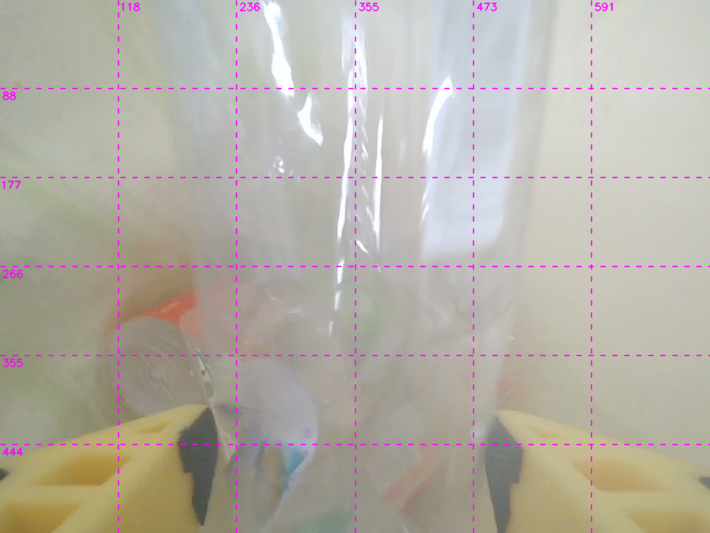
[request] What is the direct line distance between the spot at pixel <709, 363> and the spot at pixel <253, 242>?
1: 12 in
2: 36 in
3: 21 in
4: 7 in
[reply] 4: 7 in
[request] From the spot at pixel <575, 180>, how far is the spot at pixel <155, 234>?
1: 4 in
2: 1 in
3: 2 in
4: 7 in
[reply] 4: 7 in
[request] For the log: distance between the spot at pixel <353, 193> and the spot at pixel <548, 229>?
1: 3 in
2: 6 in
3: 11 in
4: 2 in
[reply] 1: 3 in
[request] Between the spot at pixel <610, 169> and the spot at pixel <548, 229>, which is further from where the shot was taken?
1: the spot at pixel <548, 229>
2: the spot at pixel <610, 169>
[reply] 1: the spot at pixel <548, 229>
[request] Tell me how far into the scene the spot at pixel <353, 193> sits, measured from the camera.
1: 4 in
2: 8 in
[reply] 2: 8 in
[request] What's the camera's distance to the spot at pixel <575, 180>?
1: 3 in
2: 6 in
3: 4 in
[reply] 2: 6 in
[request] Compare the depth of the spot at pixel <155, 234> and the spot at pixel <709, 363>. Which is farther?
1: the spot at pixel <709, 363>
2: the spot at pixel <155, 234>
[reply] 2: the spot at pixel <155, 234>
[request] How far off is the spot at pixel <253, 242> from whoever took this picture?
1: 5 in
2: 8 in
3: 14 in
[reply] 2: 8 in
